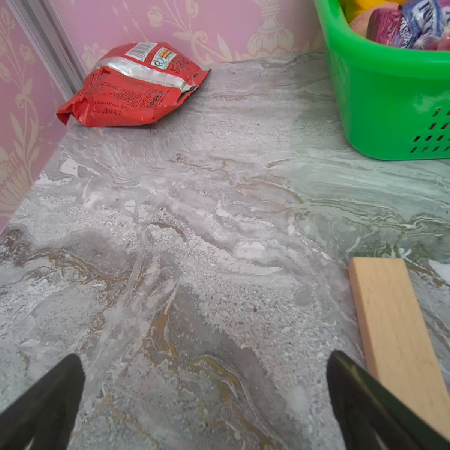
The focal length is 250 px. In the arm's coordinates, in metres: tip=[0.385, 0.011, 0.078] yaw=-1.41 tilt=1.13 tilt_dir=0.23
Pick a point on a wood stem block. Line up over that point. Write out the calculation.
Wood stem block: pixel (393, 330)
Where the gripper would land: (222, 387)
Error right in the picture ≈ 0.096 m
Error up in the picture ≈ 0.022 m
Picture right, in the arm's axes = (cos(yaw), sin(yaw)) = (cos(-1.41), sin(-1.41)) = (0.160, -0.987)
Picture up, in the arm's axes = (-sin(yaw), cos(yaw)) = (0.987, 0.160)
Move = error right × picture right + error up × picture up = 0.096 × (0.160, -0.987) + 0.022 × (0.987, 0.160) = (0.037, -0.091) m
Target = tip + move = (0.385, 0.011) + (0.037, -0.091) = (0.422, -0.080) m
Length of the move = √(0.037² + (-0.091)²) = 0.098 m
Lined up already (within 0.02 m)? 0.098 ≥ 0.02, so no
